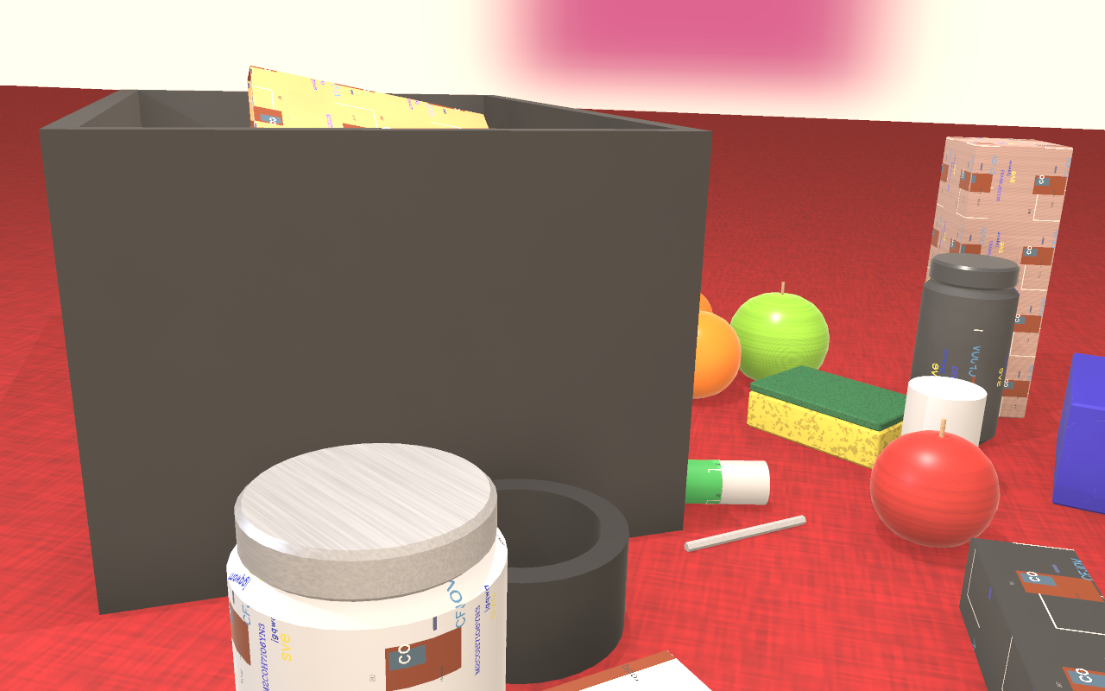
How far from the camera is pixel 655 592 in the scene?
0.47 meters

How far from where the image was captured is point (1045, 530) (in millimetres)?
550

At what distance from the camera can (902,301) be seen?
1.08 metres

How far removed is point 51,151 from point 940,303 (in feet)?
1.76

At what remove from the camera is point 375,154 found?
0.42m

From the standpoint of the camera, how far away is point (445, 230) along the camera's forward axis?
444 mm

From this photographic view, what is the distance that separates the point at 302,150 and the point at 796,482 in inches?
14.43

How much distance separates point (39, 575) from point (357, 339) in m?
0.20

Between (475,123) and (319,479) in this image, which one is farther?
(475,123)

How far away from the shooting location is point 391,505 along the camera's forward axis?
0.881ft

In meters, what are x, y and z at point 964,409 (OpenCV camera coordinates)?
(0.244, 0.038, 0.565)

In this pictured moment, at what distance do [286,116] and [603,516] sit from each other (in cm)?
37.2

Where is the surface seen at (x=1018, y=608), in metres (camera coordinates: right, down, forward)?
(0.194, 0.109, 0.397)

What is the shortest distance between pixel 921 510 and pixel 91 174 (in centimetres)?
42.8

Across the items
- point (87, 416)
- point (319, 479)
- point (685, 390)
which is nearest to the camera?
point (319, 479)

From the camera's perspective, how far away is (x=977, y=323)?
0.64 m

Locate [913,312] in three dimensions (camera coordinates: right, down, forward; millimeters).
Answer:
(391, -36, 1033)

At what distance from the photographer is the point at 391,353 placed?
1.485 ft

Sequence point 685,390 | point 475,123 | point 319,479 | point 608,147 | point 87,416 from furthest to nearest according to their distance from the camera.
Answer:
point 475,123 → point 685,390 → point 608,147 → point 87,416 → point 319,479

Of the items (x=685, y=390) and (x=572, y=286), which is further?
(x=685, y=390)

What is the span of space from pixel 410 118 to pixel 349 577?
0.52 metres

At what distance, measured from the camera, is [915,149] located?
10.112 feet

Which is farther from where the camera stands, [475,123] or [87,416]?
[475,123]
